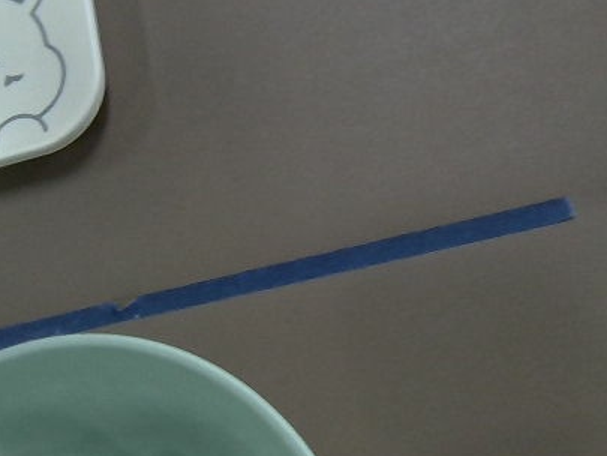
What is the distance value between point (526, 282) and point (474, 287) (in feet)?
0.068

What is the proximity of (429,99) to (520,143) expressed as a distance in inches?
1.68

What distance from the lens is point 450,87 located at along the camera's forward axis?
0.985 feet

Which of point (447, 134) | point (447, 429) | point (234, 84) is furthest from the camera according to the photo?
point (234, 84)

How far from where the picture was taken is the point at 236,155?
0.310 meters

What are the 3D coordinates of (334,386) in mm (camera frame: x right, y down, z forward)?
(13, 65, 282)

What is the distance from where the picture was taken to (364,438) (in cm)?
27.6

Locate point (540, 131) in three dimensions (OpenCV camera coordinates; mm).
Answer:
(99, -40, 290)

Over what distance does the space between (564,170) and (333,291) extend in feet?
0.352

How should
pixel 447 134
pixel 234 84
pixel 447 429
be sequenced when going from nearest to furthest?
pixel 447 429 < pixel 447 134 < pixel 234 84

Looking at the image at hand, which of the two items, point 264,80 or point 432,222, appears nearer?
point 432,222

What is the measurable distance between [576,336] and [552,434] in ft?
0.129

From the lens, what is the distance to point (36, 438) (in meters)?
0.203

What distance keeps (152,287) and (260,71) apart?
0.354 ft

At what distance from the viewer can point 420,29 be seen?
1.010ft

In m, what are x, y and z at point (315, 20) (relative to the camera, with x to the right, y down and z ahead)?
(0.005, -0.093, 0.317)

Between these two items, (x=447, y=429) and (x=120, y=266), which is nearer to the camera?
(x=447, y=429)

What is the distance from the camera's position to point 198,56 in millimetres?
322

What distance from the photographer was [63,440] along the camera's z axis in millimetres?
204

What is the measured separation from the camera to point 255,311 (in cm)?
29.4

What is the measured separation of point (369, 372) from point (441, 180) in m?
0.086

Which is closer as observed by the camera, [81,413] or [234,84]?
[81,413]

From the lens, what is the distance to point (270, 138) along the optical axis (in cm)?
30.9
